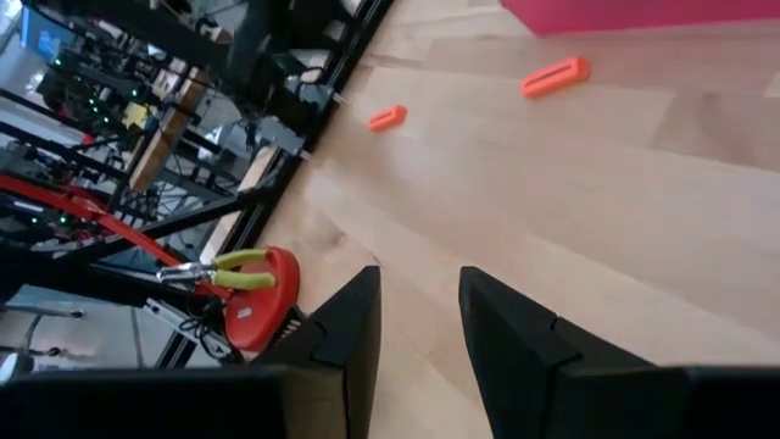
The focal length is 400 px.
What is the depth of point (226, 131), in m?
3.219
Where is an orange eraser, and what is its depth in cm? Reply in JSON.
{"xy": [569, 72], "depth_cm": 35.0}
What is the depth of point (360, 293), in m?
0.086
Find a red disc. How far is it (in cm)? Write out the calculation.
Position in the image: (258, 306)
Edge pixels: (241, 349), (284, 250)
Size in the image = sqrt((284 - 241)^2 + (349 - 250)^2) = 108 px
True size: about 14.3 cm
Depth = focal length * true size / size in the image = 400 * 14.3 / 108 = 53.0 cm
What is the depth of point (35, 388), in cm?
3.3
